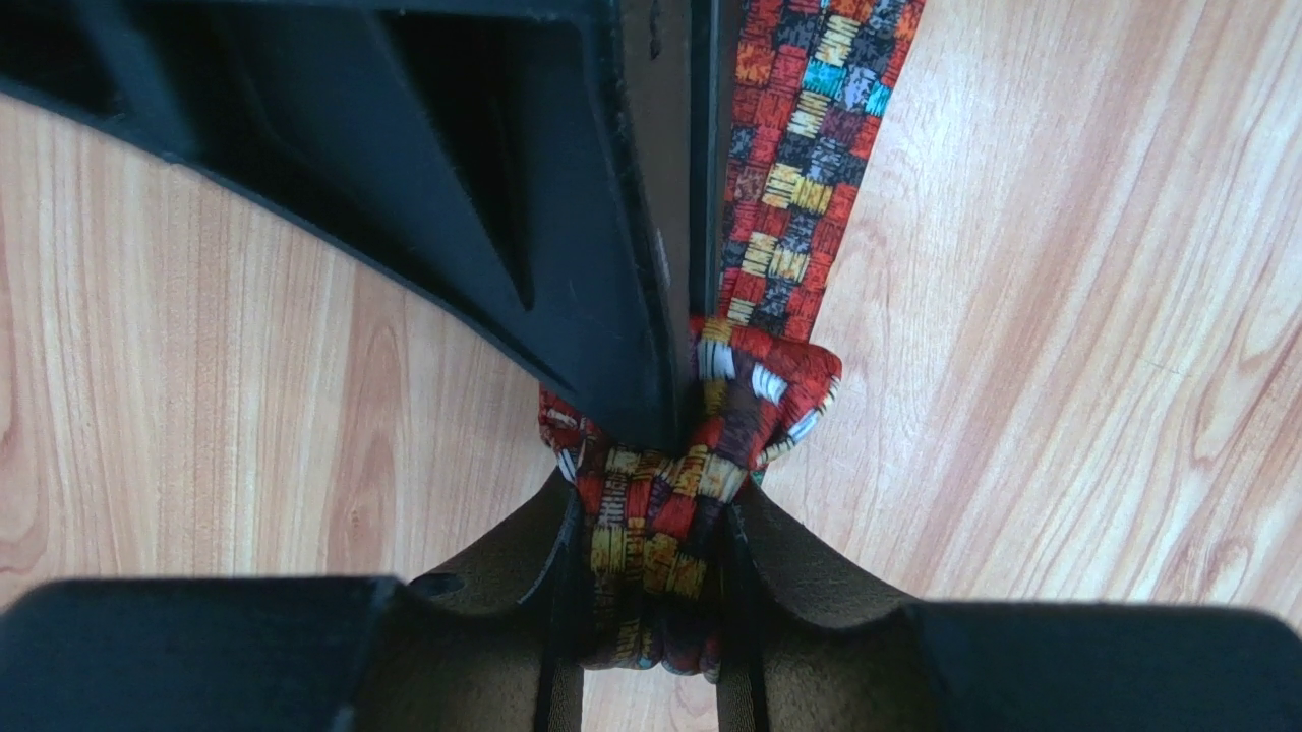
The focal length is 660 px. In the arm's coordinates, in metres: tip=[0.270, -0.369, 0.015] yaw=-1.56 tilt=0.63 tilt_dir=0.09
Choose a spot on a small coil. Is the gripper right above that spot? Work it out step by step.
Small coil: at (673, 504)
Going straight down, the gripper lands at: (656, 456)
Gap right in the picture ≈ 0.005 m
Gap up in the picture ≈ 0.008 m (as if seen from straight overhead; perspective puts the point's pixel below the landing spot)
Picture right, in the arm's axes = (cos(yaw), sin(yaw)) = (cos(-1.56), sin(-1.56)) = (0.011, -1.000)
Picture up, in the arm's axes = (-sin(yaw), cos(yaw)) = (1.000, 0.011)
Move = gap right · picture right + gap up · picture up = 0.005 · (0.011, -1.000) + 0.008 · (1.000, 0.011) = (0.008, -0.005) m
Target = tip + move = (0.270, -0.369) + (0.008, -0.005) = (0.278, -0.374) m
Distance to move = √(0.008² + (-0.005)²) = 0.009 m
Lined up (within 0.02 m)? 0.009 < 0.02, so yes
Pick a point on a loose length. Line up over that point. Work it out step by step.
Loose length: at (795, 138)
Going straight down, the gripper lands at: (656, 456)
Gap right in the picture ≈ 0.025 m
Gap up in the picture ≈ 0.067 m
Picture right, in the arm's axes = (cos(yaw), sin(yaw)) = (cos(-1.56), sin(-1.56)) = (0.011, -1.000)
Picture up, in the arm's axes = (-sin(yaw), cos(yaw)) = (1.000, 0.011)
Move = gap right · picture right + gap up · picture up = 0.025 · (0.011, -1.000) + 0.067 · (1.000, 0.011) = (0.067, -0.024) m
Target = tip + move = (0.270, -0.369) + (0.067, -0.024) = (0.337, -0.393) m
Distance to move = √(0.067² + (-0.024)²) = 0.071 m
Already lined up (within 0.02 m)? 0.071 ≥ 0.02, so no
